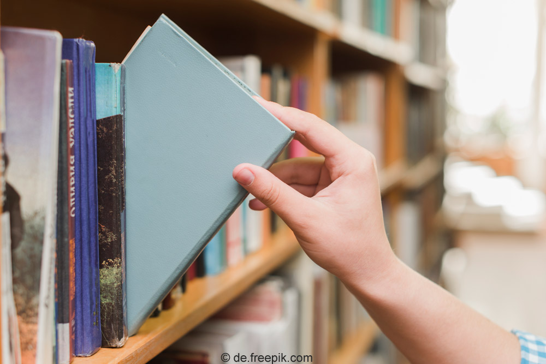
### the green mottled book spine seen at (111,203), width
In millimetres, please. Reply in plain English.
A gripper closing on the green mottled book spine seen at (111,203) needs an opening of about 17 millimetres.

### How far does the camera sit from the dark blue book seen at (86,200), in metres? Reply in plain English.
In camera coordinates, the dark blue book seen at (86,200) has a depth of 0.490 metres.

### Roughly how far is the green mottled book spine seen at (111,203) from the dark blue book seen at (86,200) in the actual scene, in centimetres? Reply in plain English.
The direct distance between the green mottled book spine seen at (111,203) and the dark blue book seen at (86,200) works out to 2.1 centimetres.

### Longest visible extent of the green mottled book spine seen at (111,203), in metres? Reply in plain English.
From one end to the other, the green mottled book spine seen at (111,203) is roughly 0.196 metres.

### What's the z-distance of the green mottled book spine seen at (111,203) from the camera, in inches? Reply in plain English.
The range from the camera to the green mottled book spine seen at (111,203) is 19.9 inches.

